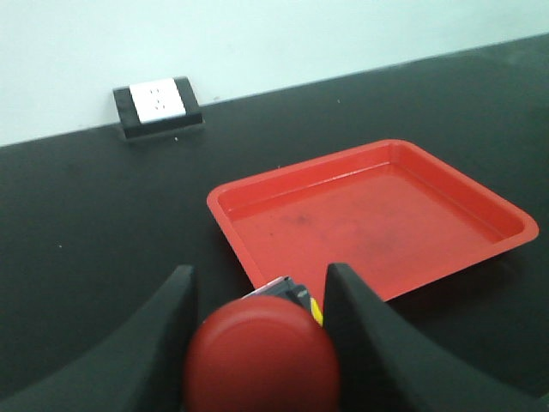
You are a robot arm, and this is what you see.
### How far into the scene is point (303, 261), counting from the camera?
494mm.

### depth check: point (473, 133) beyond point (425, 75)? Yes or no?
No.

### How far from the camera would you say point (530, 166) is?
644mm.

### Camera distance of point (488, 275)?
466mm.

### What is the true 3D distance from point (488, 275) to point (473, 133)?
351mm.

### Depth check: which is nearer the camera, point (173, 213) or point (15, 15)?
Point (173, 213).

### Based on this photo, what's the distance between point (530, 166) and point (303, 261)?
402mm.

